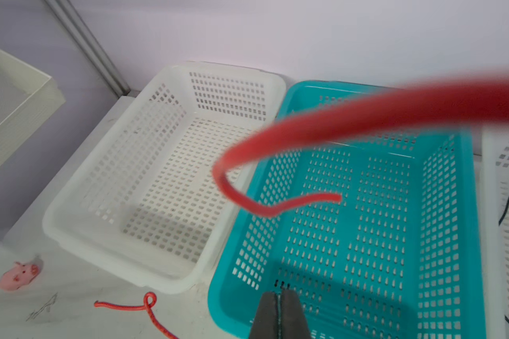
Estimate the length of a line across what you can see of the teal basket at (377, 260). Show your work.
Actual size ≈ 27.9 cm
Edges: (213, 278), (481, 261)
Size in the image = √((481 - 213)² + (278 - 261)²) = 269 px
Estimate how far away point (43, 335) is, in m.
0.386
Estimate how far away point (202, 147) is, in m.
0.529
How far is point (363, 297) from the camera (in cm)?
35.6
